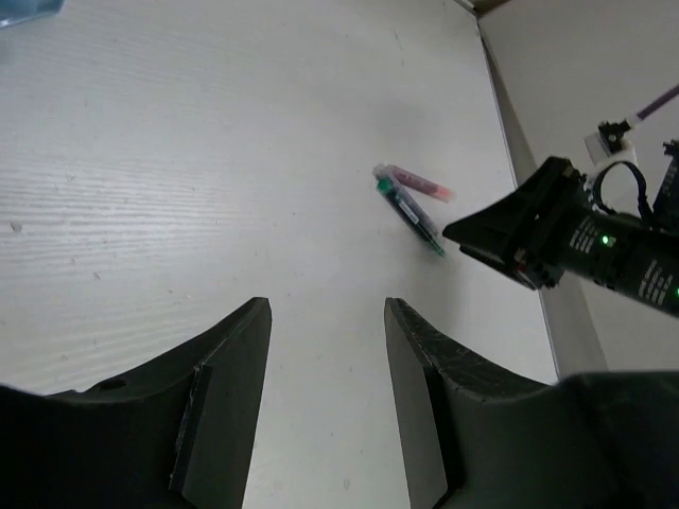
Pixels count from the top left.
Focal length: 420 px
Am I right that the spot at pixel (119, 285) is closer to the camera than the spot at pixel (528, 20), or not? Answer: Yes
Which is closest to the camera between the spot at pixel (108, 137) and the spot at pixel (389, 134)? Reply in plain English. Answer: Between the spot at pixel (108, 137) and the spot at pixel (389, 134), the one that comes first in depth is the spot at pixel (108, 137).
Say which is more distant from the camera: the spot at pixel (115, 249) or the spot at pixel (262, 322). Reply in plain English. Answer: From the camera's viewpoint, the farther of the spot at pixel (115, 249) and the spot at pixel (262, 322) is the spot at pixel (115, 249).
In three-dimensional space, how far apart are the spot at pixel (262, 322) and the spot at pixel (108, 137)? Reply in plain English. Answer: The 3D distance between the spot at pixel (262, 322) and the spot at pixel (108, 137) comes to 168 millimeters.
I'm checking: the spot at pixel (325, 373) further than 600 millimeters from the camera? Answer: No
